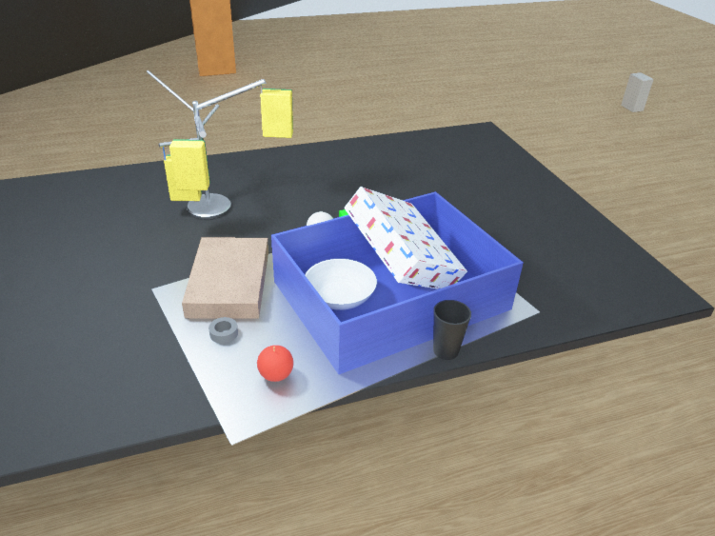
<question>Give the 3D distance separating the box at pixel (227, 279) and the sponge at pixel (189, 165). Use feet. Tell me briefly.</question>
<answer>Estimated: 0.9 feet.</answer>
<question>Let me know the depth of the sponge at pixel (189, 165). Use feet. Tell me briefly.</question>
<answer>Somewhere near 4.3 feet.</answer>
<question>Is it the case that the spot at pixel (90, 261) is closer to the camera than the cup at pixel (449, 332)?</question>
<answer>Nope.</answer>
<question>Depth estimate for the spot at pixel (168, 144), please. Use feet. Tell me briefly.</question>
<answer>Around 4.6 feet.</answer>
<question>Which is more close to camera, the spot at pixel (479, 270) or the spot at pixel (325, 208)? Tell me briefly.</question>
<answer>The spot at pixel (479, 270), by the look of it.</answer>
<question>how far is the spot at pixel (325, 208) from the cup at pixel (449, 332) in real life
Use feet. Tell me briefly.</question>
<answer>My estimate is 1.9 feet.</answer>
